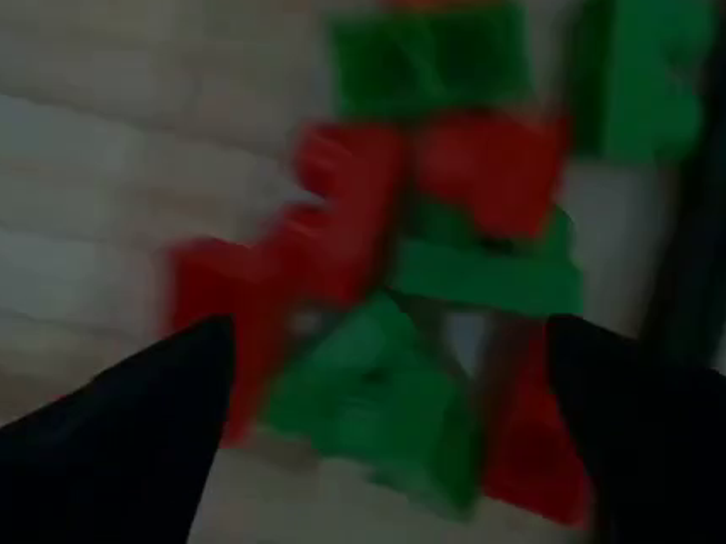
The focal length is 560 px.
Q: Going straight to the green block at (646, 22) from the red studded block at (492, 160), does the wrist move toward the image's left or right side?
A: right
Q: If this image were projected onto a see-through screen, is the green block at (646, 22) on the left or right for viewers on the projector's side?
A: right
Q: If you cropped rows off the top of the photo one at a time, which of the green block at (646, 22) or the red studded block at (492, 160) would disappear first?
A: the green block
Q: If you crop this photo from the bottom edge upward, is the green block at (646, 22) the last of the two to be cut away, compared with the red studded block at (492, 160)?
A: yes
